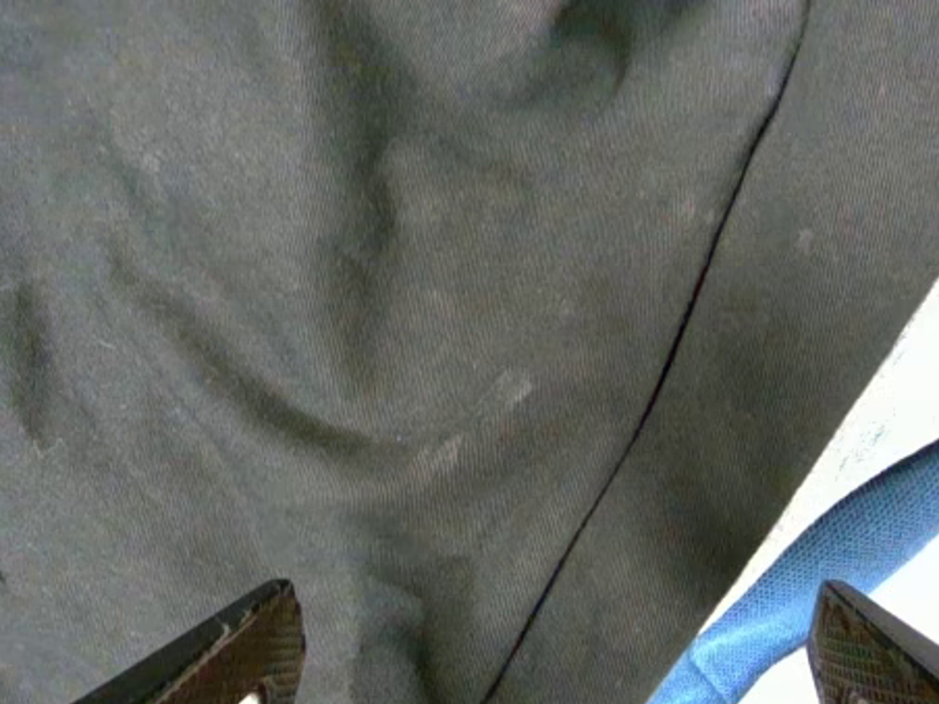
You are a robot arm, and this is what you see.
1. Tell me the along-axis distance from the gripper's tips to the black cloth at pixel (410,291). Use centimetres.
Around 3.9 cm.
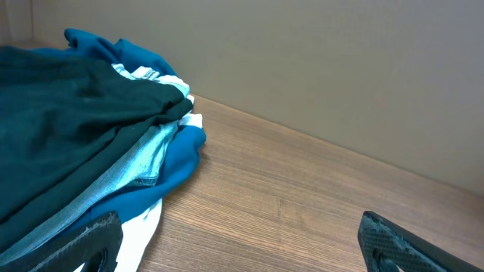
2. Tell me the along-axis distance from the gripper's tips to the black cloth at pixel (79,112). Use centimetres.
Around 21.4 cm.
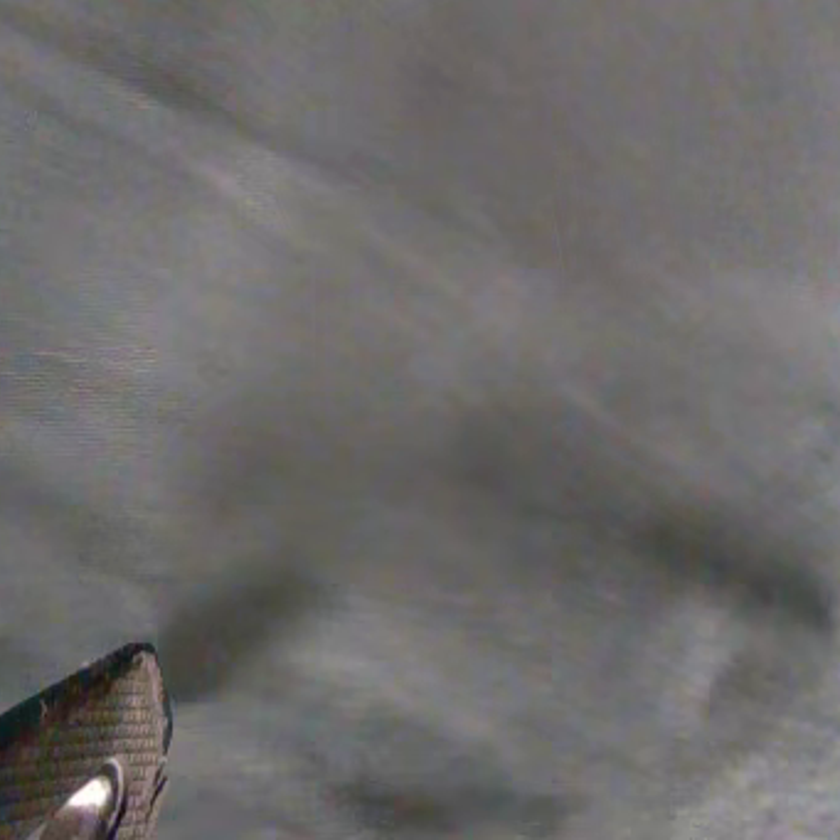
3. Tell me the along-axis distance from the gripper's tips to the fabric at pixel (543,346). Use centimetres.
Around 2.2 cm.
